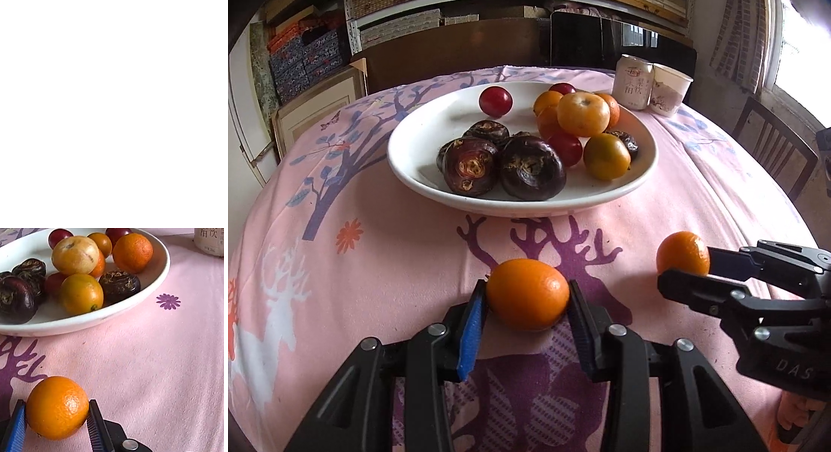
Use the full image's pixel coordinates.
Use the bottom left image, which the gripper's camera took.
estimated depth of the round orange at column 57, row 407: 4 inches
viewer distance to the point at column 101, row 245: 9 inches
the point at column 7, row 403 distance from lens: 5 inches
